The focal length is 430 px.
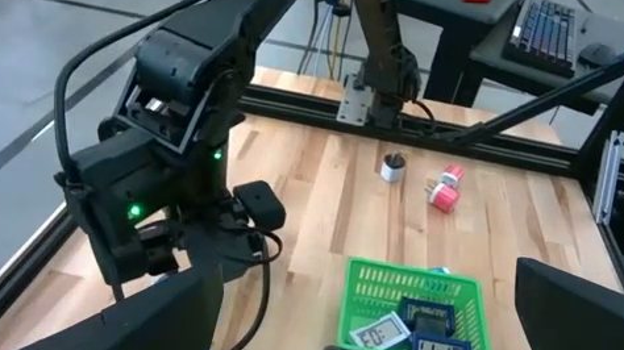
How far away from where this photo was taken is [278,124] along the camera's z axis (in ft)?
2.511

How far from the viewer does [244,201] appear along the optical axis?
45.2 cm

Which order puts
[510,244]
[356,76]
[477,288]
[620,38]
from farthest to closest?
[620,38] → [356,76] → [510,244] → [477,288]

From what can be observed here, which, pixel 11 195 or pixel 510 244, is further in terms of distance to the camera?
pixel 11 195

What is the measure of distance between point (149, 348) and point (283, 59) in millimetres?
2789

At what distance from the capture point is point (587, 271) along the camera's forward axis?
1.852 ft

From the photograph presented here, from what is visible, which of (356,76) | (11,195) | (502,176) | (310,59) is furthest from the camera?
(310,59)

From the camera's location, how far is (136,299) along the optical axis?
0.082 metres

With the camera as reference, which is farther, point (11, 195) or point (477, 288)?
point (11, 195)

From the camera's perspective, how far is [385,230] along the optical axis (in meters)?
0.590

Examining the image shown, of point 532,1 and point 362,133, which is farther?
point 532,1

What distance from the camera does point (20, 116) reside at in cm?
214.3

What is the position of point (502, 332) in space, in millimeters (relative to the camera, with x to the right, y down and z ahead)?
(225, 186, 482)

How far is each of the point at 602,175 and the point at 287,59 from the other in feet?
7.545

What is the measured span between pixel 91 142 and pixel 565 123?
1953 millimetres

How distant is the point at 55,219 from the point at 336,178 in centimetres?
38.1

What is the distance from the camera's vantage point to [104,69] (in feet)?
8.391

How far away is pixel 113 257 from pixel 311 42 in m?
2.579

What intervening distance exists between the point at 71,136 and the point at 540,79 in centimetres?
200.1

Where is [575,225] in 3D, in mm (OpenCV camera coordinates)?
(411, 78, 636)

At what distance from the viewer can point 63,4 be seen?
124.99 inches

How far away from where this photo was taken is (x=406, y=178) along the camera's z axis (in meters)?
0.685

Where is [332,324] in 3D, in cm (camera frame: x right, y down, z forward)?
(2.3, 16.9, 47.1)
